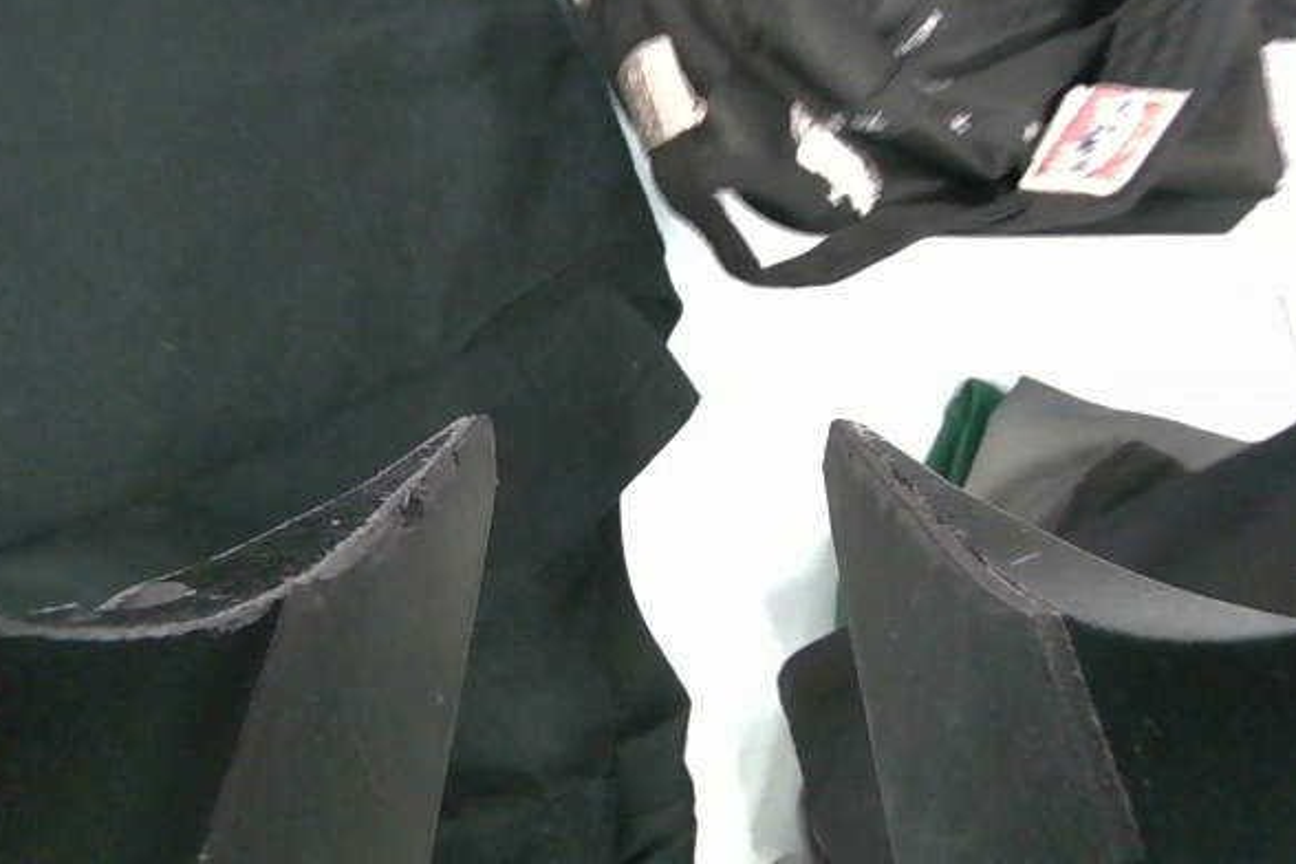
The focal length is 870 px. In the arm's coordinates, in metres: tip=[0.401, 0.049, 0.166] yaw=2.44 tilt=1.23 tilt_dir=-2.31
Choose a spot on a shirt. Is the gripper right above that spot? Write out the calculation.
Shirt: pixel (236, 181)
Going straight down, the gripper lands at: (613, 536)
Error right in the picture: about -0.134 m
Error up in the picture: about 0.118 m
Picture right, in the arm's axes = (cos(yaw), sin(yaw)) = (cos(2.44), sin(2.44)) = (-0.764, 0.645)
Picture up, in the arm's axes = (-sin(yaw), cos(yaw)) = (-0.645, -0.764)
Move = error right * picture right + error up * picture up = -0.134 * (-0.764, 0.645) + 0.118 * (-0.645, -0.764) = (0.026, -0.177) m
Target = tip + move = (0.401, 0.049) + (0.026, -0.177) = (0.427, -0.128) m
Length of the move = sqrt(0.026^2 + (-0.177)^2) = 0.179 m
Lined up (within 0.02 m)? 0.179 >= 0.02, so no
